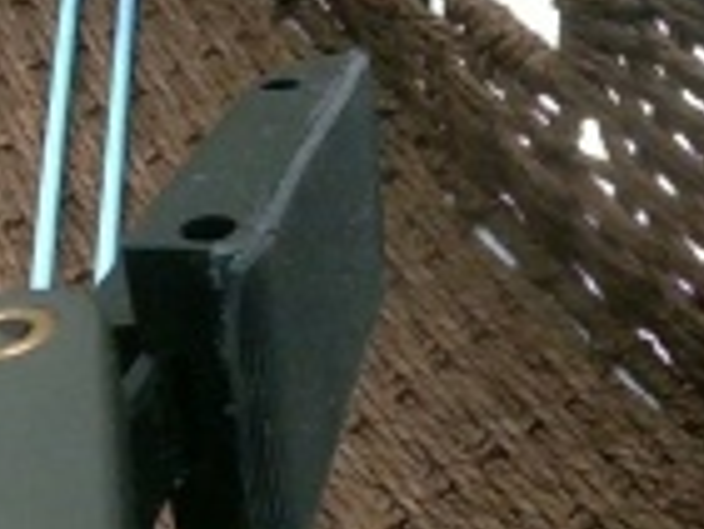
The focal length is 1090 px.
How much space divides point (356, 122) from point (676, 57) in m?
0.11

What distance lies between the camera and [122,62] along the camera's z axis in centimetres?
32.6

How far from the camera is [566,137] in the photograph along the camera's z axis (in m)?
0.23

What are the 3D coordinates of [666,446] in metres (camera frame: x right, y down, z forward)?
(0.071, 0.042, 0.240)

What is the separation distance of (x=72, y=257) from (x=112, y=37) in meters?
0.08

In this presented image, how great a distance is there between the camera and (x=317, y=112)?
0.10 metres

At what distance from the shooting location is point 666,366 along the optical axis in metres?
0.24

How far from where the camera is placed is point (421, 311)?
26.8 centimetres

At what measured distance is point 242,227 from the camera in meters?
0.08

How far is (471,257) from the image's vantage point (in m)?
0.28

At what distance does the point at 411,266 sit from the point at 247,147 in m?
0.18

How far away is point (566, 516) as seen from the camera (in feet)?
0.76

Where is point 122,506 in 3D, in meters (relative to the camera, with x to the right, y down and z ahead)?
(-0.012, 0.014, 0.067)

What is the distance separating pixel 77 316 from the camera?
8.3cm

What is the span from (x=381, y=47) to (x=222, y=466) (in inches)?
8.66

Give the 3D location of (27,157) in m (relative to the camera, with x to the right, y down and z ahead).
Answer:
(-0.082, -0.028, 0.310)

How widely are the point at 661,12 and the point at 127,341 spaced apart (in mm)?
136
